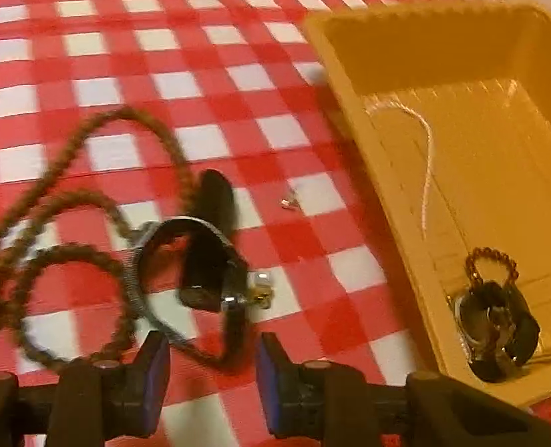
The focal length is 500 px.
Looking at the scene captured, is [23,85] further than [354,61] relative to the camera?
No

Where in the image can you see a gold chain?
(473,259)

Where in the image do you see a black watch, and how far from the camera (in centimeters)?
[201,258], 22.2 centimeters

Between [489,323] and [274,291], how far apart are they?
4.68 inches

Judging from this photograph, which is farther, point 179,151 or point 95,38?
point 95,38

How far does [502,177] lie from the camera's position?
1.048 feet

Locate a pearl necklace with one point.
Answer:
[429,159]

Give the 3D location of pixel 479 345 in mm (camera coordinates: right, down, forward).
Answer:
(108, 63, 241)

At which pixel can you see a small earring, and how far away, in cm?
(288, 200), 28.2 cm

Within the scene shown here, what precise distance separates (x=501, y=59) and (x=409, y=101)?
0.096 meters

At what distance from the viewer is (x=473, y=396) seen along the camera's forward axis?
0.086 meters

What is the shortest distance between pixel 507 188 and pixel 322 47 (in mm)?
156

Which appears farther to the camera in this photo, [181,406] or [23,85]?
[23,85]

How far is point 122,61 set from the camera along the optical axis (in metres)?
0.317

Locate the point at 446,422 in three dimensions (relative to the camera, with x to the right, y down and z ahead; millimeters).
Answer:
(30, 34, 77)

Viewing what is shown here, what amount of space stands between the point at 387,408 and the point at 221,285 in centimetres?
13.4

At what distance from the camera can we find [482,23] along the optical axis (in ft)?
1.105

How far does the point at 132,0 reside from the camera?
368 mm

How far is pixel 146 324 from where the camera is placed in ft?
0.698

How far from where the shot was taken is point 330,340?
23.7 centimetres

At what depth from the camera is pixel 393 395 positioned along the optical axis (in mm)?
96
